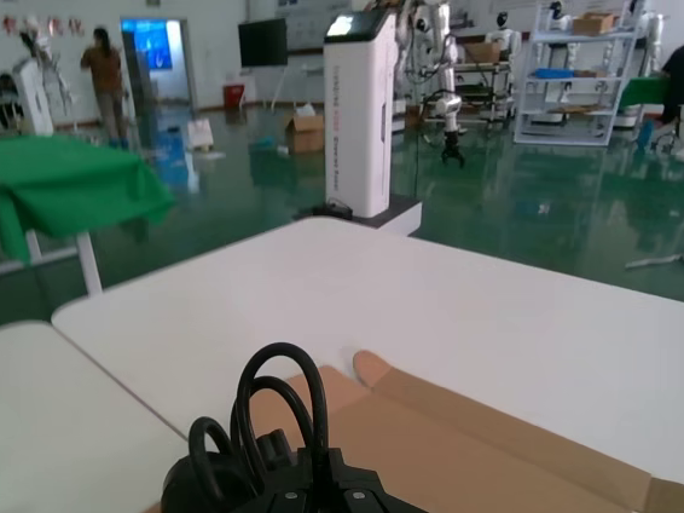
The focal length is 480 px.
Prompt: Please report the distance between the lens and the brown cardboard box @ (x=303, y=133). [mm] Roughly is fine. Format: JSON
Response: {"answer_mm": 4798}

